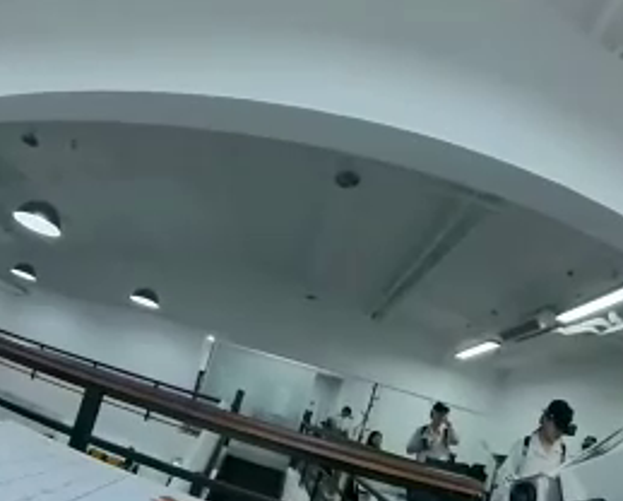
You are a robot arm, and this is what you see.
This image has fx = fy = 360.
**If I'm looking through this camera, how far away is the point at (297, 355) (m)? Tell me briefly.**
From the lens, the point at (297, 355) is about 5.275 meters away.

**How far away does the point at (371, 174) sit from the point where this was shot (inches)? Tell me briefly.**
The depth of the point at (371, 174) is 143.2 inches.

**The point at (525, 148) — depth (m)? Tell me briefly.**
From the lens, the point at (525, 148) is about 1.487 meters away.

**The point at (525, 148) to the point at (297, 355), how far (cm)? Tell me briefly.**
Measured in 3D, the distance from the point at (525, 148) to the point at (297, 355) is 439.5 centimeters.

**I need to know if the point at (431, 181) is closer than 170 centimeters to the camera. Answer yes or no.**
No

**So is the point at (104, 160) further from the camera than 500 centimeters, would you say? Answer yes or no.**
No

